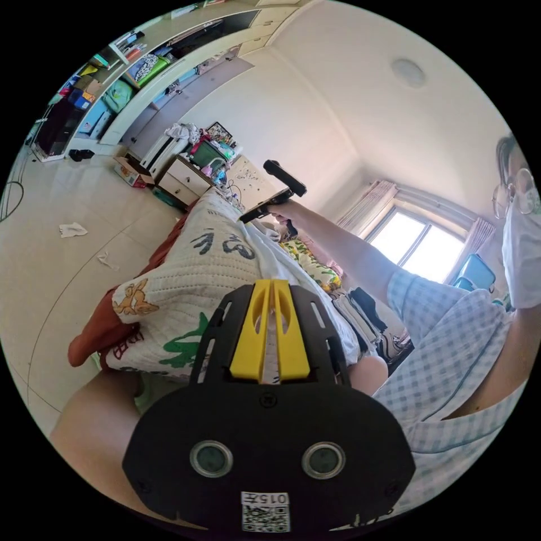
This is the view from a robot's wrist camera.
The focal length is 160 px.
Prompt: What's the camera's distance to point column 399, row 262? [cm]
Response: 215.9

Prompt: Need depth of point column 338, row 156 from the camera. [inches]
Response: 102.5

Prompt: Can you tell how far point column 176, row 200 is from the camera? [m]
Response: 1.640

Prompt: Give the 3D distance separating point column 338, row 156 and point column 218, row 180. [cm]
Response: 255.1

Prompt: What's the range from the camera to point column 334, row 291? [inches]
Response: 85.6

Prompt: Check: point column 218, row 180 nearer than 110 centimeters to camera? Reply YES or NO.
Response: NO.

